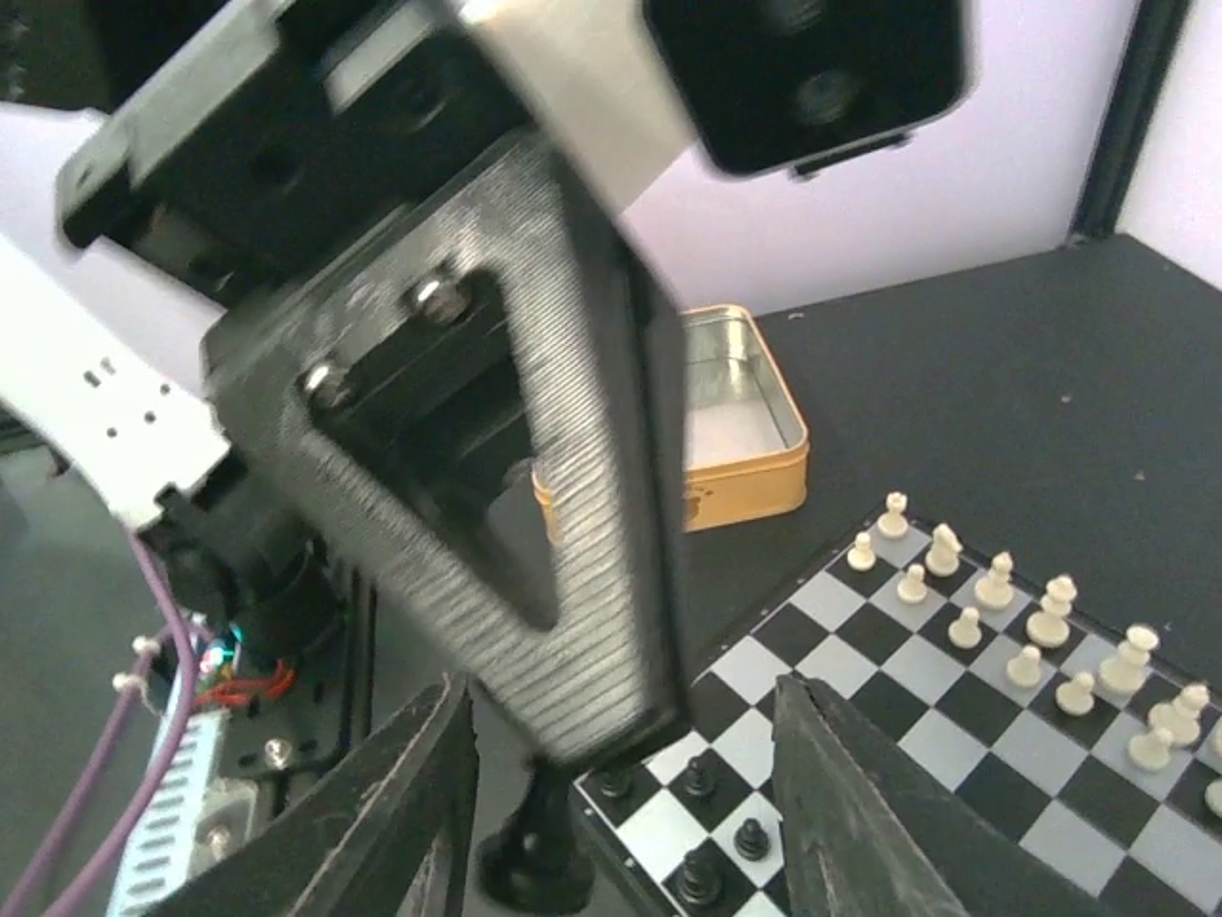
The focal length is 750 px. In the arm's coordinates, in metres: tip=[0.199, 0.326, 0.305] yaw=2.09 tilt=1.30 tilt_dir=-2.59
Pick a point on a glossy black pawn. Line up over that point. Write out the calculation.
Glossy black pawn: pixel (537, 870)
Spot straight below the gripper: (624, 720)
Gap right in the picture ≈ -0.012 m
Gap up in the picture ≈ -0.015 m
Picture right, in the arm's axes = (cos(yaw), sin(yaw)) = (cos(2.09), sin(2.09)) = (-0.496, 0.868)
Picture up, in the arm's axes = (-sin(yaw), cos(yaw)) = (-0.868, -0.496)
Move = gap right × picture right + gap up × picture up = -0.012 × (-0.496, 0.868) + (-0.015) × (-0.868, -0.496) = (0.019, -0.003) m
Goal = tip + move = (0.199, 0.326) + (0.019, -0.003) = (0.218, 0.323) m
Distance to move = √(0.019² + (-0.003)²) = 0.019 m
Lined up already (within 0.02 m)? 0.019 < 0.02, so yes
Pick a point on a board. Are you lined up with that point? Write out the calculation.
Board: pixel (1045, 774)
Spot straight below the gripper: (624, 720)
Gap right in the picture ≈ 0.166 m
Gap up in the picture ≈ 0.113 m, after correcting for the viewing angle (in raw pixels, the point is below the landing spot)
Picture right, in the arm's axes = (cos(yaw), sin(yaw)) = (cos(2.09), sin(2.09)) = (-0.496, 0.868)
Picture up, in the arm's axes = (-sin(yaw), cos(yaw)) = (-0.868, -0.496)
Move = gap right × picture right + gap up × picture up = 0.166 × (-0.496, 0.868) + 0.113 × (-0.868, -0.496) = (-0.180, 0.088) m
Goal = tip + move = (0.199, 0.326) + (-0.180, 0.088) = (0.019, 0.414) m
Distance to move = √((-0.180)² + 0.088²) = 0.200 m
Lined up (within 0.02 m)? 0.200 ≥ 0.02, so no
